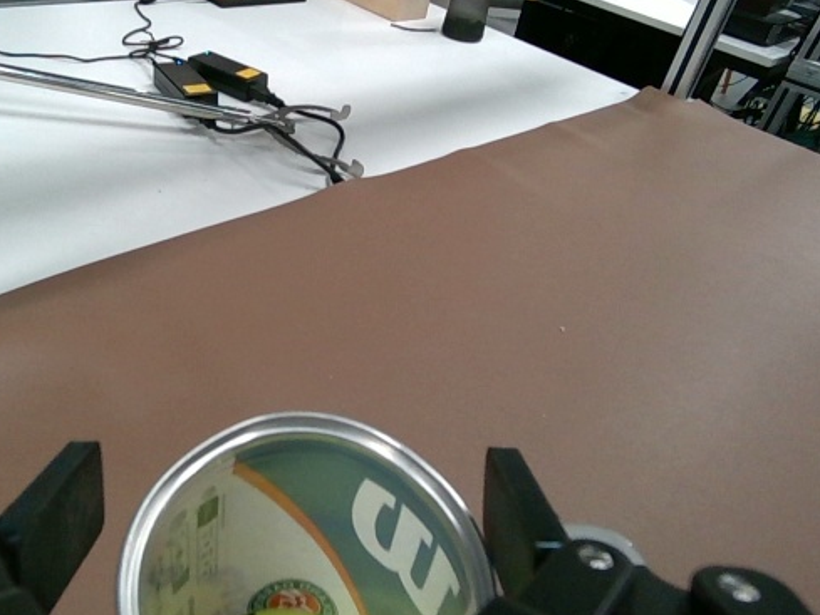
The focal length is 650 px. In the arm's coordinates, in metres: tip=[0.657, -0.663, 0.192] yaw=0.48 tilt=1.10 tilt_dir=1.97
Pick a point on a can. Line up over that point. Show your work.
Can: at (302, 510)
Going straight down, the gripper lands at: (292, 495)
Error right in the image: about 0.003 m
Error up in the image: about 0.000 m
Image right, in the arm's axes = (cos(yaw), sin(yaw)) = (cos(0.48), sin(0.48)) = (0.887, 0.462)
Image up, in the arm's axes = (-sin(yaw), cos(yaw)) = (-0.462, 0.887)
Move = error right * image right + error up * image up = 0.003 * (0.887, 0.462) + 0.000 * (-0.462, 0.887) = (0.003, 0.001) m
New position = tip + move = (0.657, -0.663) + (0.003, 0.001) = (0.660, -0.662) m
Distance to move = sqrt(0.003^2 + 0.001^2) = 0.003 m
Lined up to begin with (within 0.02 m)? 0.003 < 0.02, so yes
